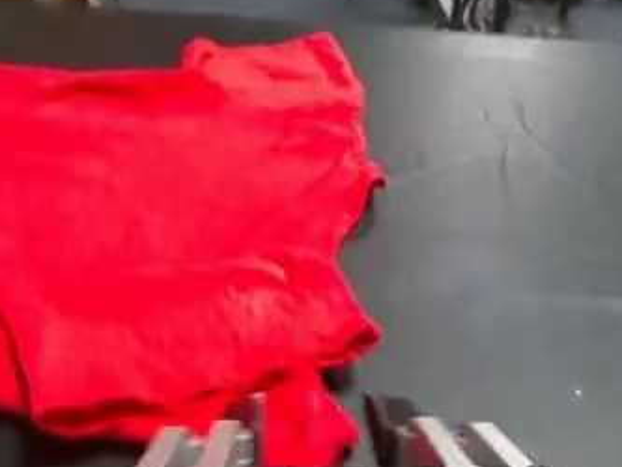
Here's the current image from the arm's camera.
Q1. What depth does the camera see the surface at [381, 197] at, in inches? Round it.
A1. It's about 16 in away.

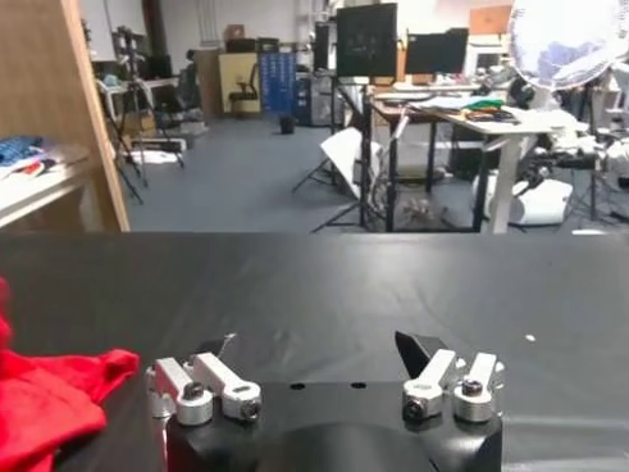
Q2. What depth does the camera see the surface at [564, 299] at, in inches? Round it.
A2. It's about 18 in away.

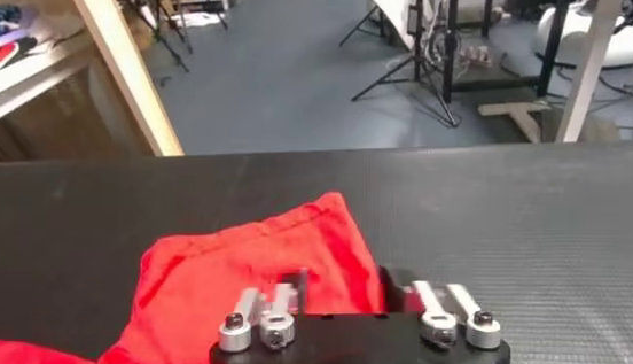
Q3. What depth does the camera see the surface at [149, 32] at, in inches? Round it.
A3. It's about 137 in away.

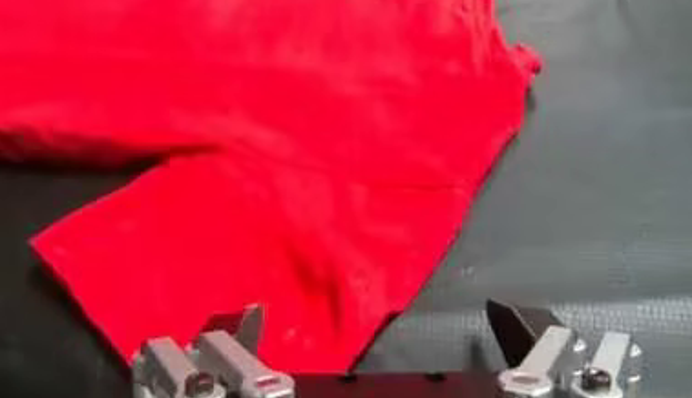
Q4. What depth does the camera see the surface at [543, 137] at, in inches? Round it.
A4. It's about 12 in away.

